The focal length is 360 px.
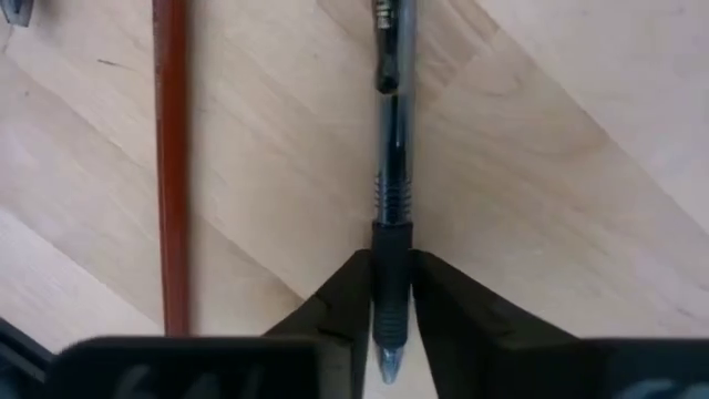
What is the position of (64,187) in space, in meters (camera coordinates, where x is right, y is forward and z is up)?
(-0.092, 0.112, 0.004)

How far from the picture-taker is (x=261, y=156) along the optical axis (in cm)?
10.2

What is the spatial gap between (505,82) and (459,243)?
0.04 m

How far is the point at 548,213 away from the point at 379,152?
0.05 metres

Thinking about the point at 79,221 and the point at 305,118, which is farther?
the point at 79,221

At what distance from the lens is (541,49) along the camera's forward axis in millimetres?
83

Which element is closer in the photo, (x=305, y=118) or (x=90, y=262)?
(x=305, y=118)

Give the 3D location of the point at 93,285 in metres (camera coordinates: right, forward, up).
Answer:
(-0.091, 0.123, -0.029)

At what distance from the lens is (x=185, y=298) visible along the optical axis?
0.381 ft

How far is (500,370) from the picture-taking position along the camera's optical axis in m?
0.05

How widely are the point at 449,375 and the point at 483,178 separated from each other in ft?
0.16

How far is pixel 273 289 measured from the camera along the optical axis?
0.376ft

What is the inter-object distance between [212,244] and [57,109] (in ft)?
0.20

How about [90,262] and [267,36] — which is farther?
[90,262]

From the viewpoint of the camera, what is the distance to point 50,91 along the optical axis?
4.06 inches

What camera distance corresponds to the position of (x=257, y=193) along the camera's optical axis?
0.345 ft

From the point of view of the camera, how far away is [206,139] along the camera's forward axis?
10.1cm
